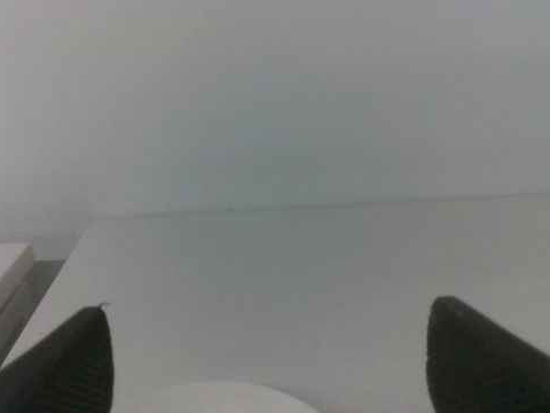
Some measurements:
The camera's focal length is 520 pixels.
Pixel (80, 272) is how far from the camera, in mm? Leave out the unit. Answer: 537
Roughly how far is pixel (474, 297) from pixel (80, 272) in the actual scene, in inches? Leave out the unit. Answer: 15.2
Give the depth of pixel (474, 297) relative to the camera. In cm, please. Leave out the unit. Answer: 46.8
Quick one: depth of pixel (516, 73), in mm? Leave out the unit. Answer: 603
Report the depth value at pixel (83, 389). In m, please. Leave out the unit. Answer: 0.100
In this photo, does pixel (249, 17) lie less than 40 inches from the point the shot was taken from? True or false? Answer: True.
